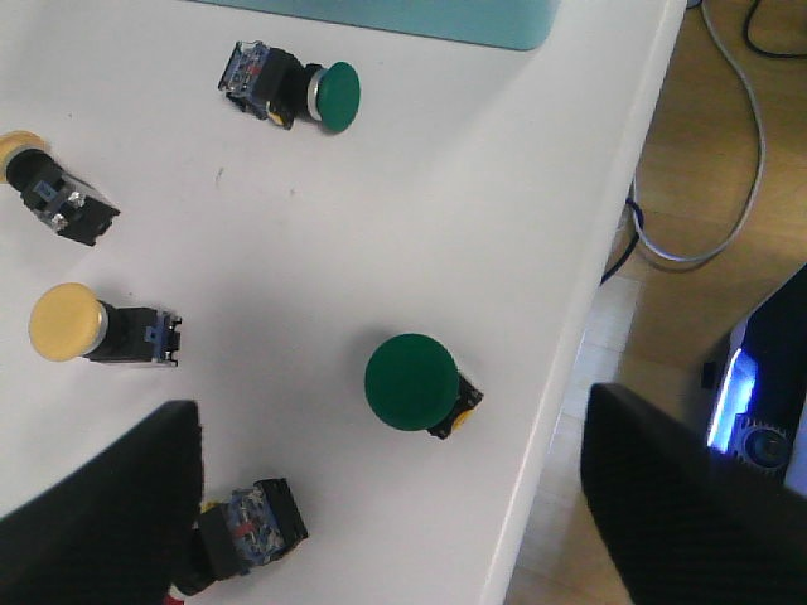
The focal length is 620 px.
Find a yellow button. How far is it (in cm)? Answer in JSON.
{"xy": [68, 314], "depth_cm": 29.6}
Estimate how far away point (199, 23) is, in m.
0.41
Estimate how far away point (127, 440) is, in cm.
9.0
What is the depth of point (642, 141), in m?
0.33
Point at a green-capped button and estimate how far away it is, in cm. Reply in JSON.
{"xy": [412, 374], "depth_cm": 24.3}
